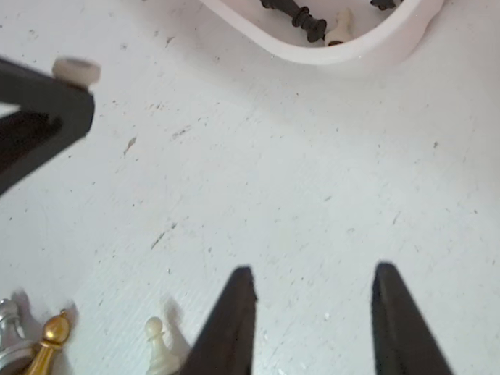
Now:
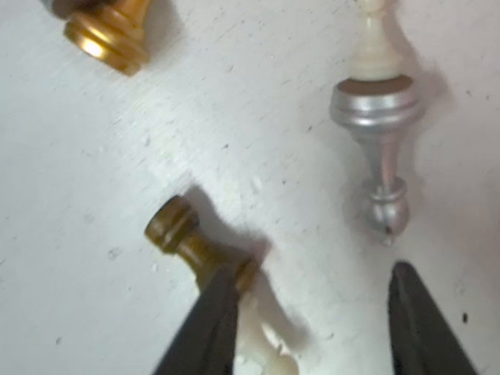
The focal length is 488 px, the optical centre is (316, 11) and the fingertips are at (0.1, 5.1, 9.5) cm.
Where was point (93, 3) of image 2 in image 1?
out of view
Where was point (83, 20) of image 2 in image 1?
out of view
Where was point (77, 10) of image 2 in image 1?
out of view
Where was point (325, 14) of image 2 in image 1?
[143, 339]
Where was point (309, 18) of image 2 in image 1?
[138, 343]
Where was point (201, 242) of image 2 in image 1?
out of view
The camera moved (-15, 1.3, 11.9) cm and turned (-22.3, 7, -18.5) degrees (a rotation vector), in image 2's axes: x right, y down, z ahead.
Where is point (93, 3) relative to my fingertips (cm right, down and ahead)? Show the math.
Match in image 1: out of view, so can't triangulate
Depth ≈ 14.0 cm
Right of the camera = (x − centre x) × depth ÷ focal length = (93 − 316) × 14.0 ÷ 488 = -6.4 cm
Down from the camera = (y − centre y) × depth ÷ focal length = (3 − 11) × 14.0 ÷ 488 = -0.2 cm
From the fingertips = (right, down, depth) − fingertips = (-6.4, -0.2, 14.0) − (0.1, 5.1, 9.5) = (-6.5, -5.3, 4.5) cm
Would closing now pinch that exact spot? no
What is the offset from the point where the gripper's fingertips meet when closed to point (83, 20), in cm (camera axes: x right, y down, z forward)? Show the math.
Match in image 1: out of view, so can't triangulate
Depth ≈ 13.2 cm
Right of the camera = (x − centre x) × depth ÷ focal length = (83 − 316) × 13.2 ÷ 488 = -6.3 cm
Down from the camera = (y − centre y) × depth ÷ focal length = (20 − 11) × 13.2 ÷ 488 = 0.2 cm
From the fingertips = (right, down, depth) − fingertips = (-6.3, 0.2, 13.2) − (0.1, 5.1, 9.5) = (-6.4, -4.9, 3.7) cm
Would closing now pinch that exact spot? no
